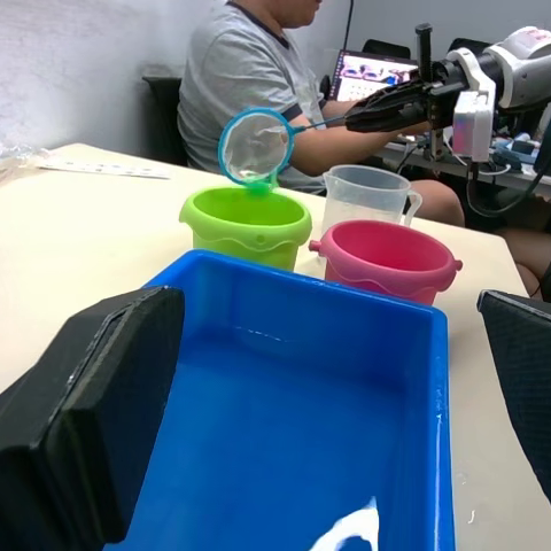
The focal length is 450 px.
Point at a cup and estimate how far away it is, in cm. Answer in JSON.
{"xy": [361, 192], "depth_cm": 48.2}
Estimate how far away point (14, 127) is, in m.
0.698
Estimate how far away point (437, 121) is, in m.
0.374
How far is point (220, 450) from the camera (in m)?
0.269
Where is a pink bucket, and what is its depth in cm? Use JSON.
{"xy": [386, 270], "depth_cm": 34.4}
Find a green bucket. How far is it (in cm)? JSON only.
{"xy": [266, 235], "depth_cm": 36.8}
